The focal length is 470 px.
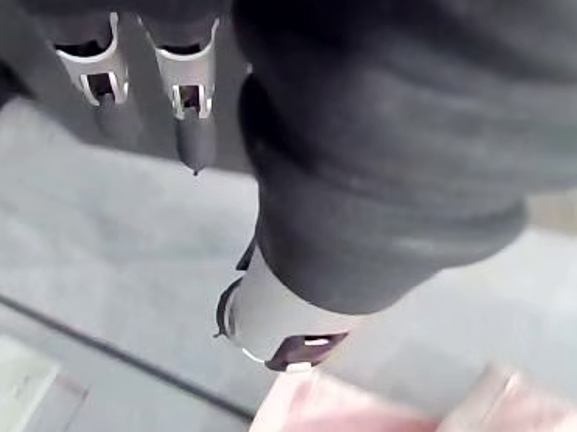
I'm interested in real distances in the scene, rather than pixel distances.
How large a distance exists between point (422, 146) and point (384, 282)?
0.124 feet

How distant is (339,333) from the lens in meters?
0.132

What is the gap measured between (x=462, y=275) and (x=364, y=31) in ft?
0.992

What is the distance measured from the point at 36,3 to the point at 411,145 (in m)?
0.090

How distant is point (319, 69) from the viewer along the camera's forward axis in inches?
2.69

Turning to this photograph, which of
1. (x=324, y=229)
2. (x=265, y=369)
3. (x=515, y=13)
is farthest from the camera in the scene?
(x=265, y=369)

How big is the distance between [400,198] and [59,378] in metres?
0.387

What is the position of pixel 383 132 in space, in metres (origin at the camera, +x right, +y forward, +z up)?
(0.014, 0.070, 0.012)

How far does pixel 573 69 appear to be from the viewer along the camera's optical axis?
0.066 metres

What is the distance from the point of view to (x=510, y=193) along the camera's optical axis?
82mm

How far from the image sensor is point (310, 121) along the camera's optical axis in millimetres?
73

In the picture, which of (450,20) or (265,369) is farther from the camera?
(265,369)

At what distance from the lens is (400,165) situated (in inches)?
2.92

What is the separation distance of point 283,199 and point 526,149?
0.131 feet

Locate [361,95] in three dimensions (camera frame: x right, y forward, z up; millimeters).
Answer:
(10, 67, 17)

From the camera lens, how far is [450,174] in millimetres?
76

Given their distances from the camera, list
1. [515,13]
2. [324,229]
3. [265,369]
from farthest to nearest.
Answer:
1. [265,369]
2. [324,229]
3. [515,13]

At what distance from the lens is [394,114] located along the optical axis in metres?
0.068

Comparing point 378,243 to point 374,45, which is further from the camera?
point 378,243

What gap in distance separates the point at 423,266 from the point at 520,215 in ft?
0.068

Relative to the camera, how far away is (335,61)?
0.220 ft

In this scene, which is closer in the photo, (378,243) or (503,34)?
(503,34)

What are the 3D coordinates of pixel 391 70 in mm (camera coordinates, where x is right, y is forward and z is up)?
(14, 65, 20)
